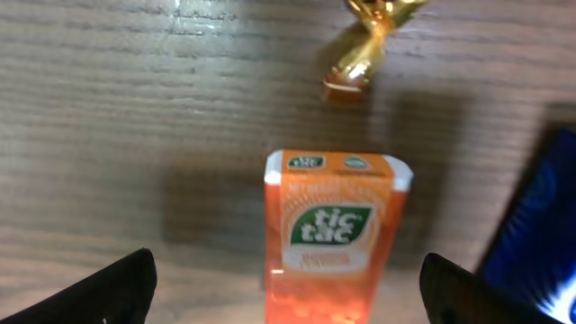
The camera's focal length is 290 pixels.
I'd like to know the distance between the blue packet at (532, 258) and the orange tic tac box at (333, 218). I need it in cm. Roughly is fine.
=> ~7cm
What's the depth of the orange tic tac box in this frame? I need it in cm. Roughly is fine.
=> I'd say 8cm.
